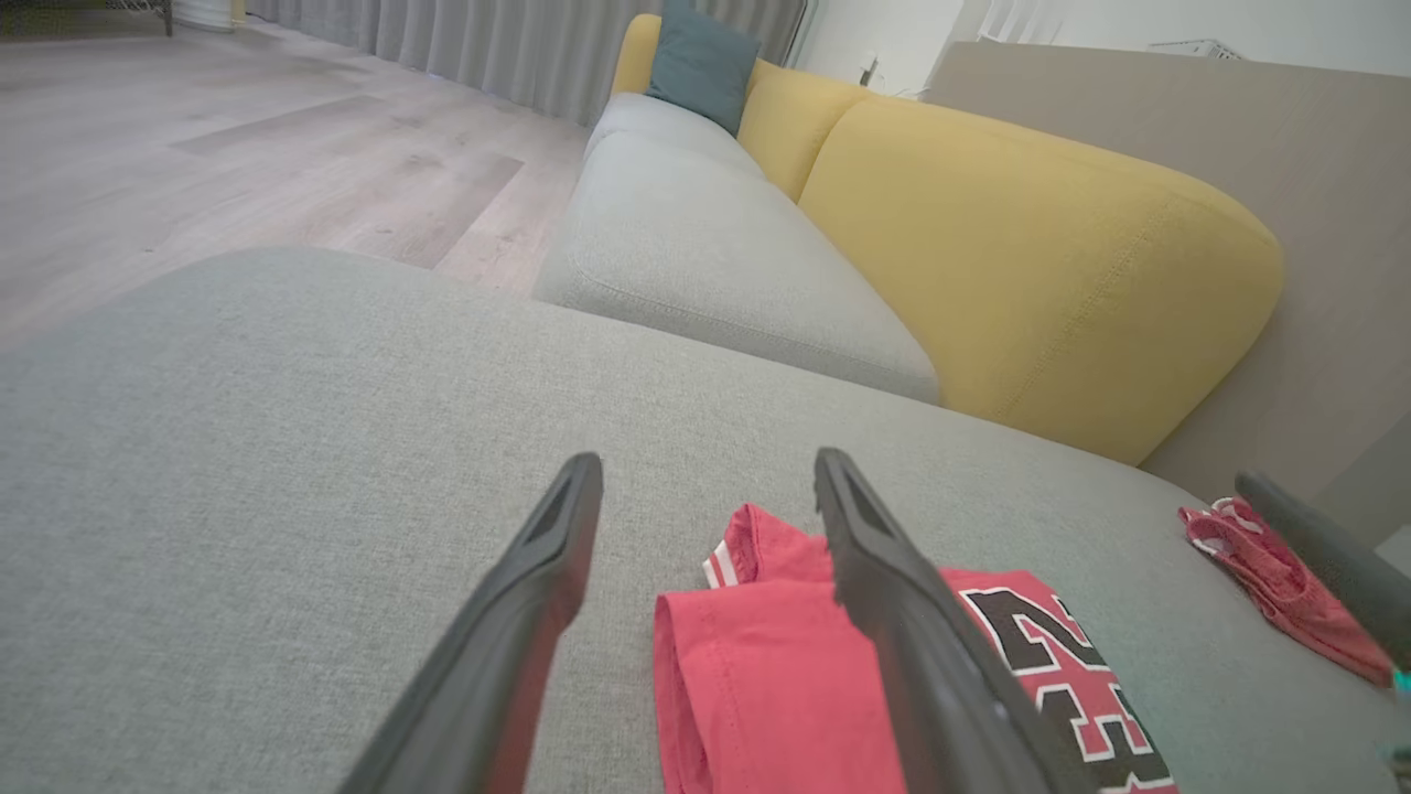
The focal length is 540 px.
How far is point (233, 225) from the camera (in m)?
1.07
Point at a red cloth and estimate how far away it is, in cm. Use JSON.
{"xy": [772, 701], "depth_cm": 18.8}
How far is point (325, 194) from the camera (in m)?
1.33
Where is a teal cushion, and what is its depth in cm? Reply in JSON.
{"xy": [702, 64], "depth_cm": 240.2}
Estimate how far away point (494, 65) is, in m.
3.10
